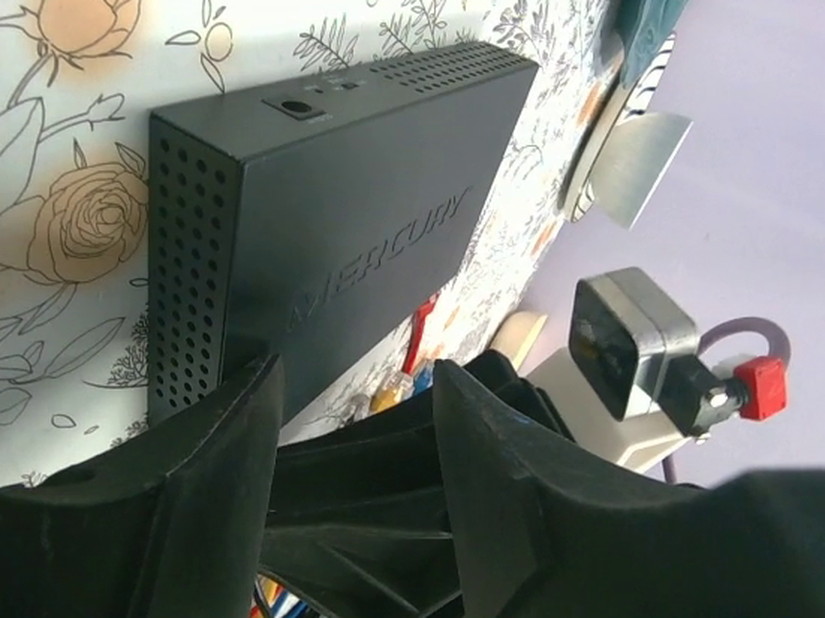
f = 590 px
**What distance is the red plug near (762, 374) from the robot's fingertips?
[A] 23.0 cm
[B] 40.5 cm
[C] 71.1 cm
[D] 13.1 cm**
[D]

